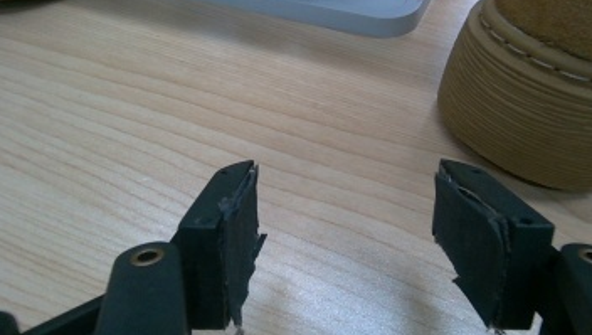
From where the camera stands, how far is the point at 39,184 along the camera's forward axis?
162mm

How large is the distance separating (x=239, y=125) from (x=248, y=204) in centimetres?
9.2

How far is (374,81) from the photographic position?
18.5 cm

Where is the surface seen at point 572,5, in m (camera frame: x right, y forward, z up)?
(0.081, 0.102, 0.048)

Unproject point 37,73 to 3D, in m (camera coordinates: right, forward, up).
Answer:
(-0.145, 0.213, 0.053)

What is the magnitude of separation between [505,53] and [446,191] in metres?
0.067

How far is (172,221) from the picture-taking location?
0.144 metres

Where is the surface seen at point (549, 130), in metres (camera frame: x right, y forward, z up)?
(0.085, 0.117, 0.012)

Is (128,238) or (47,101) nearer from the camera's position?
(128,238)

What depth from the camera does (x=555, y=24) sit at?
4.24 inches

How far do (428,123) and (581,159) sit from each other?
6.1 cm

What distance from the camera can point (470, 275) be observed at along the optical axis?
0.255 feet

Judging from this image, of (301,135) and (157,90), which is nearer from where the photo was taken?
(301,135)

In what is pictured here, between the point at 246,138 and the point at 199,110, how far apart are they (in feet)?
0.107

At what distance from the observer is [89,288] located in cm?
13.0

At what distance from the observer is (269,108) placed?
7.03 inches

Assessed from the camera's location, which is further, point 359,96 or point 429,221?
point 359,96

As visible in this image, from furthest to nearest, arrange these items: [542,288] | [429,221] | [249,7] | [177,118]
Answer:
[249,7] > [177,118] > [429,221] > [542,288]

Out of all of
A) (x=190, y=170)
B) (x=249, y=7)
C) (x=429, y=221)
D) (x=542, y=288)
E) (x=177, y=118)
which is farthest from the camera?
(x=249, y=7)

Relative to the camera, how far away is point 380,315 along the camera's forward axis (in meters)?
0.115

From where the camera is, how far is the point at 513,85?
0.119m

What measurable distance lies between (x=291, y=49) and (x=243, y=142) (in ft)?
0.236

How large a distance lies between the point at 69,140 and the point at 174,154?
0.175 feet
